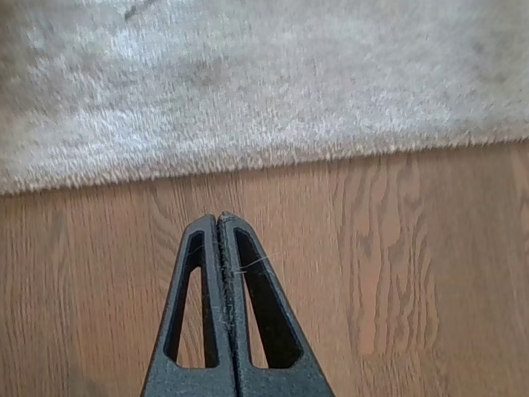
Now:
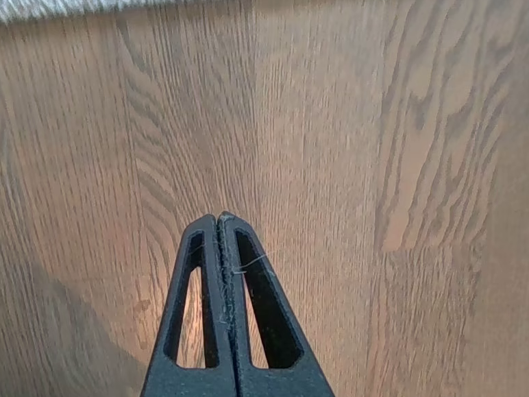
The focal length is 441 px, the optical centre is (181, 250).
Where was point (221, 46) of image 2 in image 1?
[220, 202]
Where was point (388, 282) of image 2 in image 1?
[368, 382]
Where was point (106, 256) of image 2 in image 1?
[131, 357]
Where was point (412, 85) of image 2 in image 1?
[356, 226]
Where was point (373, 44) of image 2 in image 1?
[324, 200]
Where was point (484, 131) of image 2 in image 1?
[418, 258]
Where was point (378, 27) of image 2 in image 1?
[326, 189]
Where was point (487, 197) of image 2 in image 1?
[435, 308]
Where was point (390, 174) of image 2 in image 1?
[353, 290]
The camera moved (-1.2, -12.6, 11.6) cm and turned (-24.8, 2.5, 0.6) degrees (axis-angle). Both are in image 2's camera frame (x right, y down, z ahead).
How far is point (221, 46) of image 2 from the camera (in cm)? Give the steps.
In image 1: (220, 202)
Lens distortion: small
Without the rotation = (220, 202) rotated by (24.8, -2.5, -0.6) degrees = (203, -15)
Parallax in y = -15 − 46 = -61 px
Pixels from centre = -15 − 250 = -265 px
Depth = (focal length × move down − pixels from centre × move ahead) ÷ parallax = (441 × (-12.6) − (-265) × 11.6) ÷ (-61) = (-5556.6 − (-3074)) ÷ (-61) = -2482.6 ÷ (-61) = 40.7 cm
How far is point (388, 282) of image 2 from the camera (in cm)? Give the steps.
In image 1: (368, 382)
Lens distortion: small
Without the rotation = (368, 382) rotated by (24.8, -2.5, -0.6) degrees = (340, 185)
Parallax in y = 185 − 282 = -97 px
Pixels from centre = 185 − 250 = -65 px
Depth = (focal length × move down − pixels from centre × move ahead) ÷ parallax = (441 × (-12.6) − (-65) × 11.6) ÷ (-97) = (-5556.6 − (-754)) ÷ (-97) = -4802.6 ÷ (-97) = 49.5 cm
